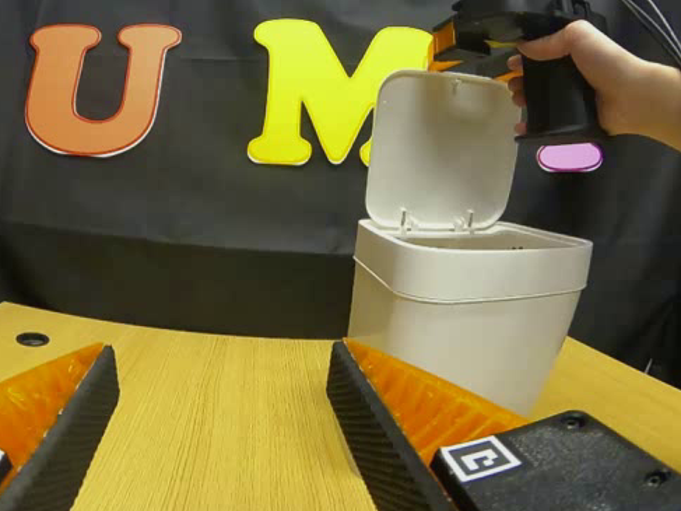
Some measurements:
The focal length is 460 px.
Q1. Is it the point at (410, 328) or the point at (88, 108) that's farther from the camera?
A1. the point at (88, 108)

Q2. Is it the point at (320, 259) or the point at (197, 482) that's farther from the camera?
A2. the point at (320, 259)

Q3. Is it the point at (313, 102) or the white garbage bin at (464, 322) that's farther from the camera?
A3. the point at (313, 102)

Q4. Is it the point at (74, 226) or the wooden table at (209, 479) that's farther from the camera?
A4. the point at (74, 226)

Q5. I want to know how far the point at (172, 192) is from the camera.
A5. approximately 69.2 cm

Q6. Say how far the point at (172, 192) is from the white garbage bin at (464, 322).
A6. approximately 54.8 cm

